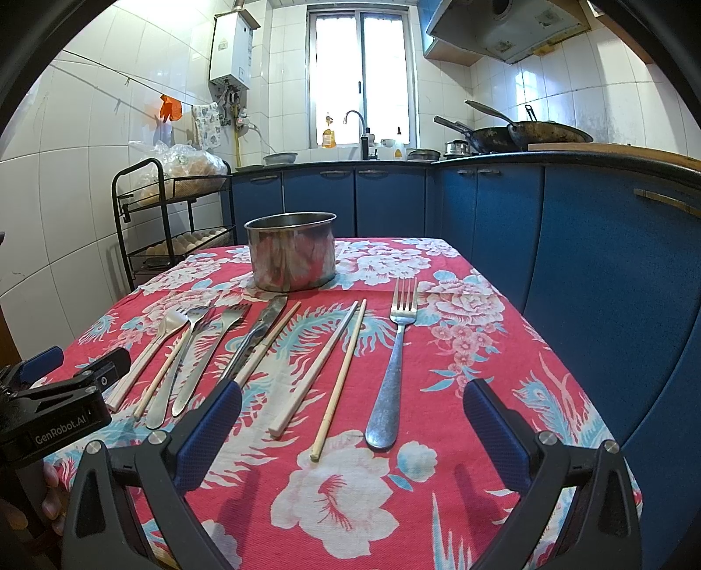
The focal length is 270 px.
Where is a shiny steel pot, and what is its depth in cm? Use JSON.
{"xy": [293, 256], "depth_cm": 29.9}
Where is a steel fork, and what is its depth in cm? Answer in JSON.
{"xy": [383, 426], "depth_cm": 14.5}
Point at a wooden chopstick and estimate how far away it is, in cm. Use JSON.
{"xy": [283, 418], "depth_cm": 14.8}
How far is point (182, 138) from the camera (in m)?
0.86
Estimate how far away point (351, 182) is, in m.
1.30
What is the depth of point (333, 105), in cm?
158.2
